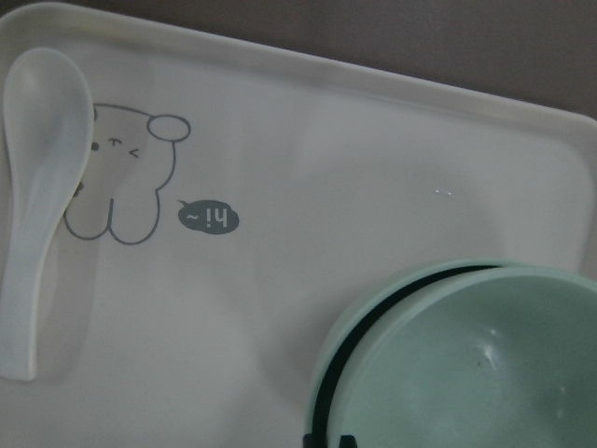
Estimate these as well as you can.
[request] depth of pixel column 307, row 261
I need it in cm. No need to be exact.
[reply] 21 centimetres
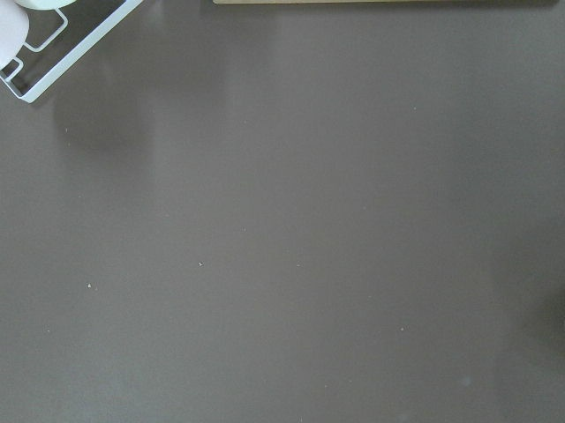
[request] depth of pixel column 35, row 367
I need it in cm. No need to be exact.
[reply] 39 centimetres
